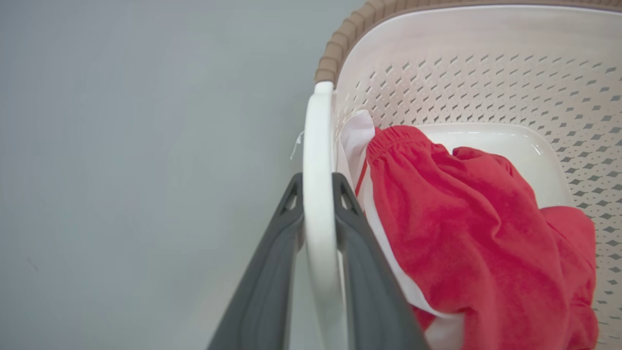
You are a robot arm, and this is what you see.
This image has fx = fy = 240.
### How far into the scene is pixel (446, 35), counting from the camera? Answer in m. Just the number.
0.159

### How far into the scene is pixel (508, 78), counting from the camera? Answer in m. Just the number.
0.189

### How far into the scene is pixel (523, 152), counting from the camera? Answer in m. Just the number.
0.226

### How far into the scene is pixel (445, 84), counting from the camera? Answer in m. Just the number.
0.193

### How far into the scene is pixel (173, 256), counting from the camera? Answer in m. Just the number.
0.221

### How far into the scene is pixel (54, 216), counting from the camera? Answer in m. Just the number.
0.224

